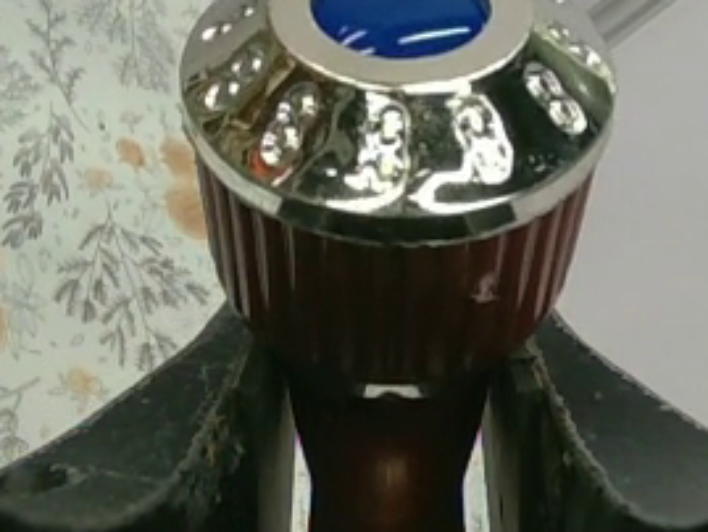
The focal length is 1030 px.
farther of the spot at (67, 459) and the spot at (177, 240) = spot at (177, 240)
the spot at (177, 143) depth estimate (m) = 0.70
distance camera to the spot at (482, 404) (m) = 0.12
